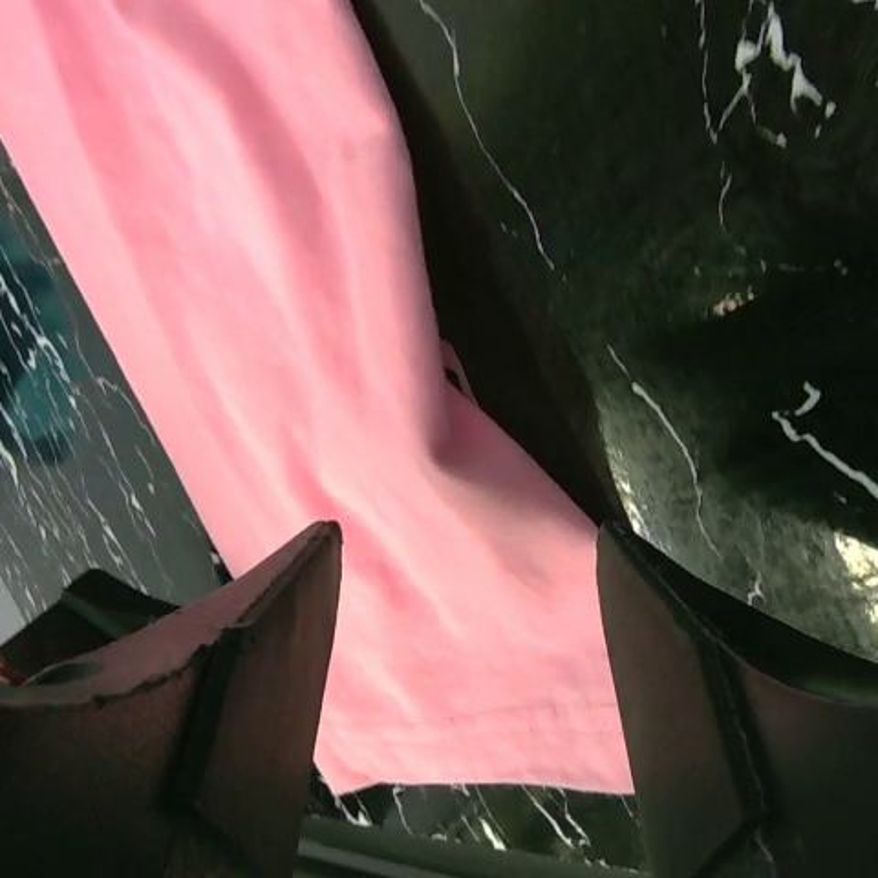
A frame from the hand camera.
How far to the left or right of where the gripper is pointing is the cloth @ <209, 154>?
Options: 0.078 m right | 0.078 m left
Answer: 0.078 m left
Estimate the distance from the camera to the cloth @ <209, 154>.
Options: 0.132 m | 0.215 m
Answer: 0.215 m
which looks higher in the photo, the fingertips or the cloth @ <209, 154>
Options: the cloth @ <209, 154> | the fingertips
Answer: the cloth @ <209, 154>
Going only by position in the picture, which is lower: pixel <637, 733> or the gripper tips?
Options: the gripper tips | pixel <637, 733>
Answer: pixel <637, 733>
